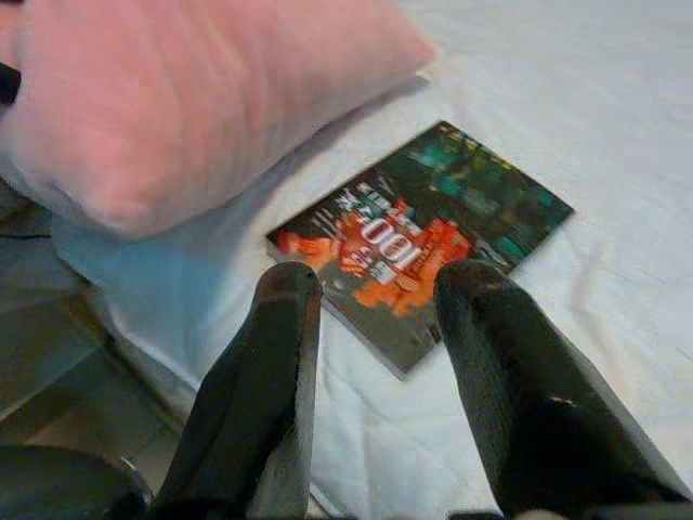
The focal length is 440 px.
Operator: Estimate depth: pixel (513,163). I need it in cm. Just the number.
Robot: 38.7
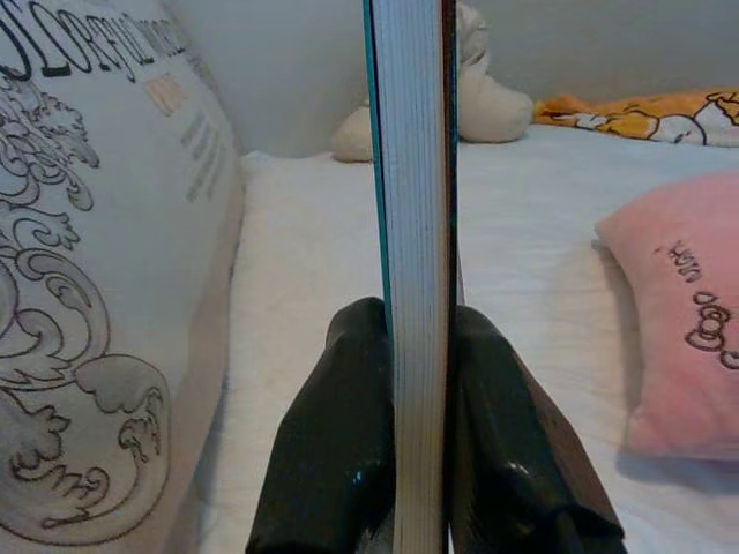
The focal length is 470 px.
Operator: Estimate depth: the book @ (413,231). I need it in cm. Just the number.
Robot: 7.2
